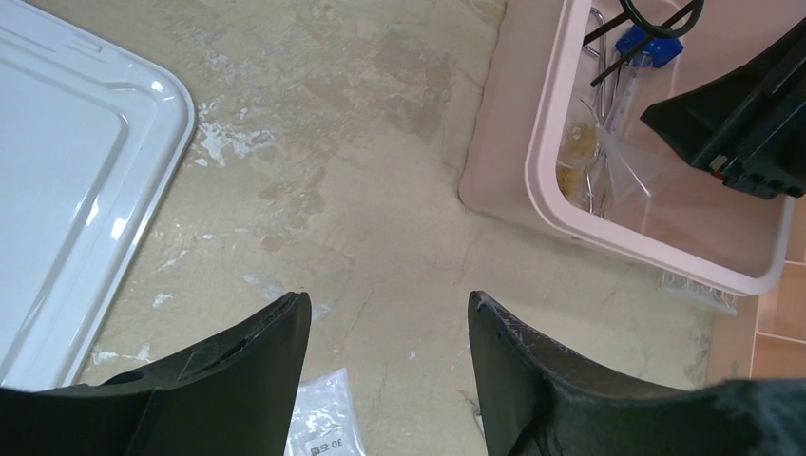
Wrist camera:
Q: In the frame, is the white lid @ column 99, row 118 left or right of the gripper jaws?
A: left
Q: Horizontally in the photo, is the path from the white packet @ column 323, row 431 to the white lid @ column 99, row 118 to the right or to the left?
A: left
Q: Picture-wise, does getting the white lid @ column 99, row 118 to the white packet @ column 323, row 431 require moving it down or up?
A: down
